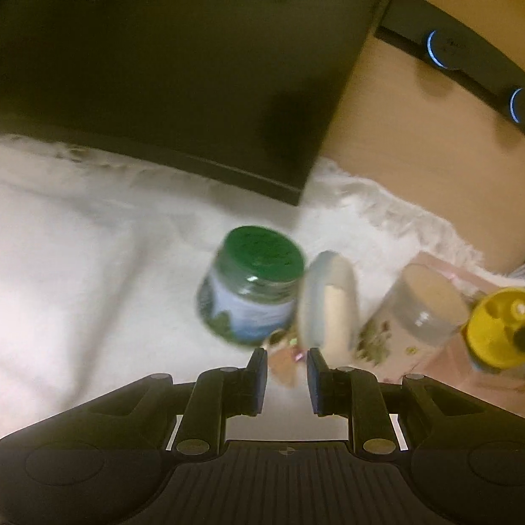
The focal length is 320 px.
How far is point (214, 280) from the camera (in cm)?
23.0
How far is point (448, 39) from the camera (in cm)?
28.3
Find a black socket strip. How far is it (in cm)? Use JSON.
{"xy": [488, 80], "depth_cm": 30.9}
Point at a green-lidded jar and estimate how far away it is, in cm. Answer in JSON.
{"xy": [253, 283], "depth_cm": 21.4}
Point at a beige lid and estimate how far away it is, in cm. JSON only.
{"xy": [424, 313], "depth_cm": 22.8}
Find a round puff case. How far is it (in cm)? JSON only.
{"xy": [329, 304], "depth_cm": 21.7}
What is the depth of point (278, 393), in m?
0.237
